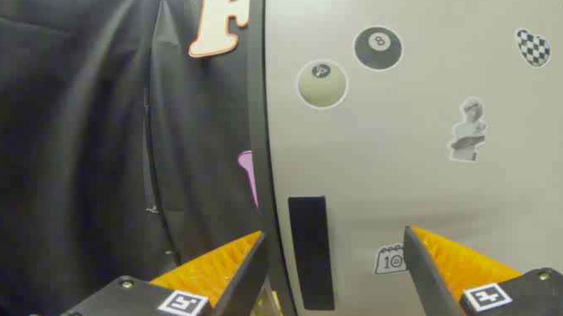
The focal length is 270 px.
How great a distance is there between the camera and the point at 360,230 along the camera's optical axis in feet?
0.725

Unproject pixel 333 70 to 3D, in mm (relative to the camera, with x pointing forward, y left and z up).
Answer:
(213, -41, 83)

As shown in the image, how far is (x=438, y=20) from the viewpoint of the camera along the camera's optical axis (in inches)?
7.10

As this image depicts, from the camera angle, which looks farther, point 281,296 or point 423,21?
point 281,296

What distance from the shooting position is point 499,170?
17.9 centimetres

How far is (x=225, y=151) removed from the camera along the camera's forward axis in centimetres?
75.7

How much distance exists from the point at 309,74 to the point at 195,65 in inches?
25.58

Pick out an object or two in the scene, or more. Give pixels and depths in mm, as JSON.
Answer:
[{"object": "stickers", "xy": [376, 48], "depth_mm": 200}, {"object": "cabinet door", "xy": [432, 147], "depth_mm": 196}]

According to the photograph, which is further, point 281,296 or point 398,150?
point 281,296

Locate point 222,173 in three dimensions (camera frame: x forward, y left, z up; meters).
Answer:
(0.767, 0.167, -0.052)

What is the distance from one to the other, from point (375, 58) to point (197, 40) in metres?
0.711

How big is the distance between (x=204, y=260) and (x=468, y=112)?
22.2 cm

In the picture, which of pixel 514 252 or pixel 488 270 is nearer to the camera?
pixel 488 270

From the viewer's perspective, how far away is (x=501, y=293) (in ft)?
0.191

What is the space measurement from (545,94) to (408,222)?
188 millimetres

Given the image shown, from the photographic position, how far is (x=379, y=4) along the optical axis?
19.4 centimetres

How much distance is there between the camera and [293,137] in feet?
0.748

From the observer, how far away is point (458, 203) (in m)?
0.193
